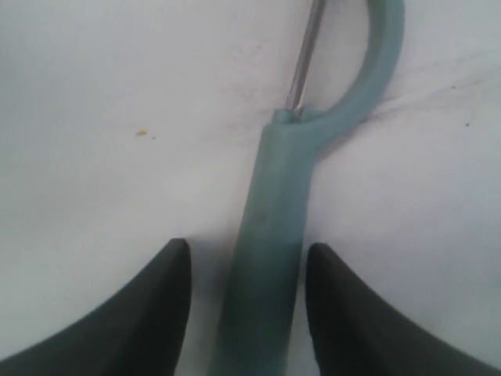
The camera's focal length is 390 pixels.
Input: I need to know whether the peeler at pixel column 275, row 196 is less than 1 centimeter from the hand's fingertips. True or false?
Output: false
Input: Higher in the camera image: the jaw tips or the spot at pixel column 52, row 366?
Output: the jaw tips
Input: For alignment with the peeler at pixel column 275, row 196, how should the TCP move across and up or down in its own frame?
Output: right 0.3 inches, then up 1.0 inches
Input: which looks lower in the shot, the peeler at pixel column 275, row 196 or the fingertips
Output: the fingertips
